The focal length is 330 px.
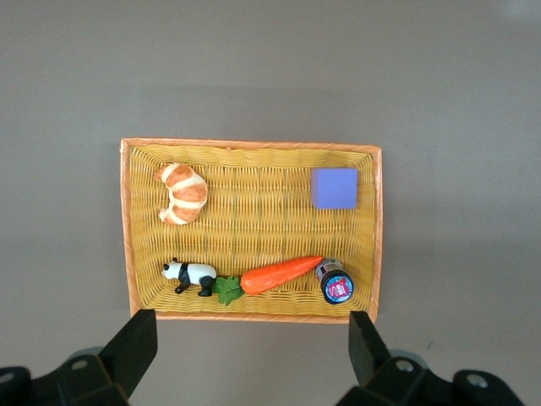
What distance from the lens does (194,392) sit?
1.973 ft

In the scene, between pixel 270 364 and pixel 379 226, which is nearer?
pixel 379 226

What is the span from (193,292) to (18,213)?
0.33 m

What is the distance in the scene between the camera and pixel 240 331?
589mm

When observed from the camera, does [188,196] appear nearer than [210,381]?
Yes

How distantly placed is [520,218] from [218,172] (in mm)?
537

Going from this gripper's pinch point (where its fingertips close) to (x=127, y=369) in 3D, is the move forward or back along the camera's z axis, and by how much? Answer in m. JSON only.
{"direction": "back", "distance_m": 0.043}

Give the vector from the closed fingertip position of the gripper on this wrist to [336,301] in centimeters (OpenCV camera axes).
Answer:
(10.4, 8.0, 32.6)

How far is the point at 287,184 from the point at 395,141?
0.648 feet

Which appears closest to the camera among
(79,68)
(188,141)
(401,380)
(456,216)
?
(401,380)

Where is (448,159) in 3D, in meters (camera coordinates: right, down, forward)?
(0.302, -0.081, 0.562)

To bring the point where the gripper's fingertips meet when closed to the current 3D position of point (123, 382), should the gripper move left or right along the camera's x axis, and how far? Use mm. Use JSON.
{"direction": "left", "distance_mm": 45}

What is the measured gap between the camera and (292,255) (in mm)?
566

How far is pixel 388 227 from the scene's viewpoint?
22.58 inches

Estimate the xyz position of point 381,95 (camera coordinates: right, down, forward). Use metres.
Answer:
(0.182, -0.187, 0.547)

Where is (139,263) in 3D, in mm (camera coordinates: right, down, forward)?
(-213, 90, 518)

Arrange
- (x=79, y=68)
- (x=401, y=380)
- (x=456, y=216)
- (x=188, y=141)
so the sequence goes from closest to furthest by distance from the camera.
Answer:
(x=401, y=380) < (x=188, y=141) < (x=79, y=68) < (x=456, y=216)

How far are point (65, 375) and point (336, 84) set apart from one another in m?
0.54

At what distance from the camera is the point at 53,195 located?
55.4 centimetres

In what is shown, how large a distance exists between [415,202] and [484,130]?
16.9cm

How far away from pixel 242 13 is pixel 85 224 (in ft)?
1.45

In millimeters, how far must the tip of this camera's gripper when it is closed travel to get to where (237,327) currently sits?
455

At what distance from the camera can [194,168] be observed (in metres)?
0.55

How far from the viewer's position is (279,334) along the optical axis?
1.942ft

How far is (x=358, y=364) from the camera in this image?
133 millimetres

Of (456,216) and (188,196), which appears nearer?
(188,196)

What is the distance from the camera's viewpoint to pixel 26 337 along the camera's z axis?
1.907ft
